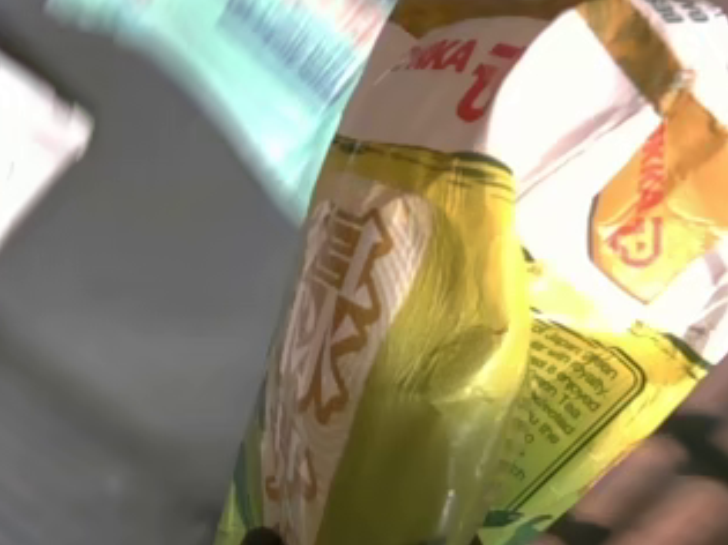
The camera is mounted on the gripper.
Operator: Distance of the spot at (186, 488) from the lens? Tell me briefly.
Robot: Its depth is about 31.8cm.
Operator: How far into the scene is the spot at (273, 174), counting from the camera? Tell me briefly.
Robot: Estimated at 29.3cm.
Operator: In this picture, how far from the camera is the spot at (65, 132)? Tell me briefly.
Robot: Roughly 27.5cm.
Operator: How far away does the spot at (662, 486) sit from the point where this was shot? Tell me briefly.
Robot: Its depth is about 17.4cm.
